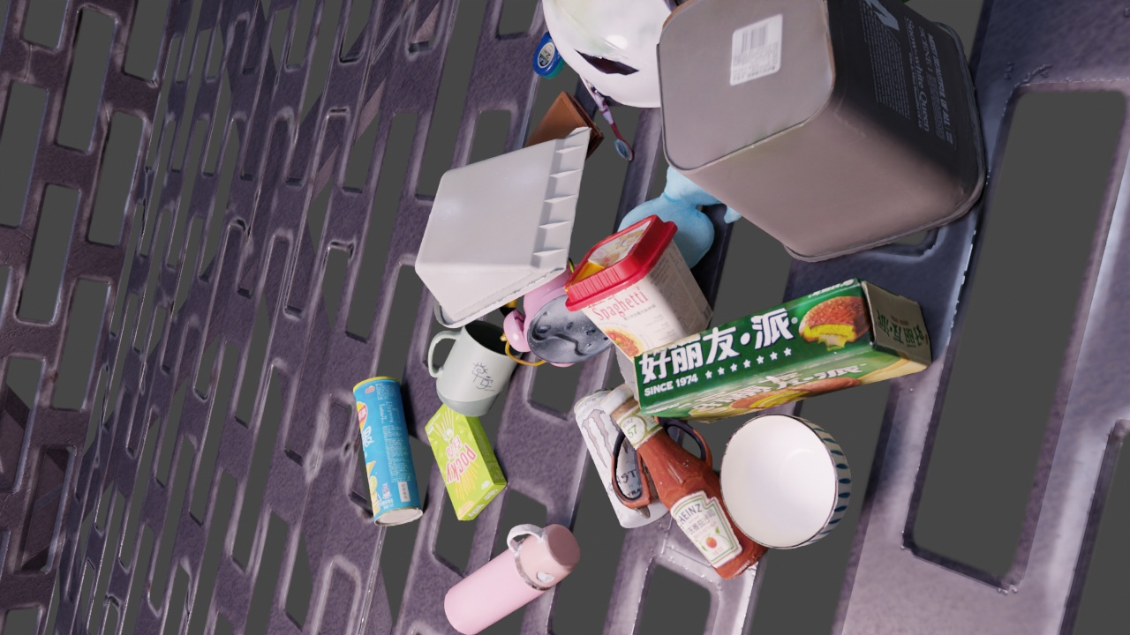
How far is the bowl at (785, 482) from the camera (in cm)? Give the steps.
Opposite edges: (783, 415), (783, 550)
Real size across the line of sight ≈ 12.1 cm
Size in the image = 550 - 415 = 135 px
Focal length ≈ 810 px
Distance from the camera = focal length · real size / size in the image = 810 · 12.1 / 135 = 72.6 cm
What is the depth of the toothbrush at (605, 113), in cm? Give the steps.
Opposite edges: (585, 78), (629, 161)
Real size across the line of sight ≈ 11.8 cm
Size in the image = √((629 - 585)² + (161 - 78)²) = 94 px
Distance from the camera = focal length · real size / size in the image = 810 · 11.8 / 94 = 101.7 cm
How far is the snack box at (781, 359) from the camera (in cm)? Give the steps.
Opposite edges: (635, 387), (922, 316)
Real size across the line of sight ≈ 26.7 cm
Size in the image = √((922 - 635)² + (387 - 316)²) = 296 px
Distance from the camera = focal length · real size / size in the image = 810 · 26.7 / 296 = 73.1 cm
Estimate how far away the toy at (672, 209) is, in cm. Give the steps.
Opposite edges: (636, 206), (705, 254)
Real size across the line of sight ≈ 9.2 cm
Size in the image = √((705 - 636)² + (254 - 206)²) = 84 px
Distance from the camera = focal length · real size / size in the image = 810 · 9.2 / 84 = 88.7 cm
